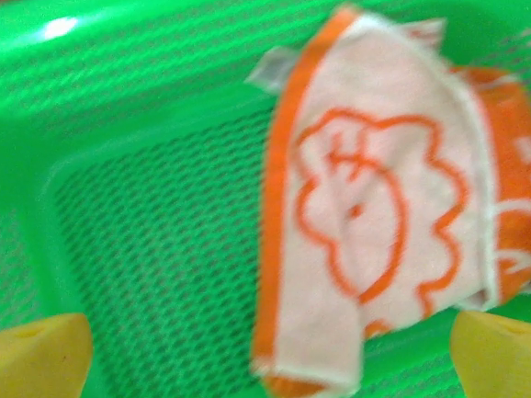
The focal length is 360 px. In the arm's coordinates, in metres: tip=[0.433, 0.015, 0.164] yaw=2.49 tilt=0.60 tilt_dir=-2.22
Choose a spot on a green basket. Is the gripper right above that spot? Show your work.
Green basket: pixel (119, 130)
Where the gripper would land: (270, 282)
Gap right in the picture ≈ -0.099 m
Gap up in the picture ≈ 0.097 m
Picture right, in the arm's axes = (cos(yaw), sin(yaw)) = (cos(2.49), sin(2.49)) = (-0.795, 0.606)
Picture up, in the arm's axes = (-sin(yaw), cos(yaw)) = (-0.606, -0.795)
Move = gap right × picture right + gap up × picture up = -0.099 × (-0.795, 0.606) + 0.097 × (-0.606, -0.795) = (0.020, -0.137) m
Target = tip + move = (0.433, 0.015) + (0.020, -0.137) = (0.453, -0.122) m
Distance to move = √(0.020² + (-0.137)²) = 0.138 m
Lined up (within 0.02 m)? 0.138 ≥ 0.02, so no
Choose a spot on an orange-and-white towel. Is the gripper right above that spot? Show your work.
Orange-and-white towel: pixel (411, 186)
Where the gripper would land: (270, 282)
Gap right in the picture ≈ 0.086 m
Gap up in the picture ≈ 0.059 m
Picture right, in the arm's axes = (cos(yaw), sin(yaw)) = (cos(2.49), sin(2.49)) = (-0.795, 0.606)
Picture up, in the arm's axes = (-sin(yaw), cos(yaw)) = (-0.606, -0.795)
Move = gap right × picture right + gap up × picture up = 0.086 × (-0.795, 0.606) + 0.059 × (-0.606, -0.795) = (-0.104, 0.005) m
Target = tip + move = (0.433, 0.015) + (-0.104, 0.005) = (0.329, 0.020) m
Distance to move = √((-0.104)² + 0.005²) = 0.104 m
Lined up (within 0.02 m)? 0.104 ≥ 0.02, so no
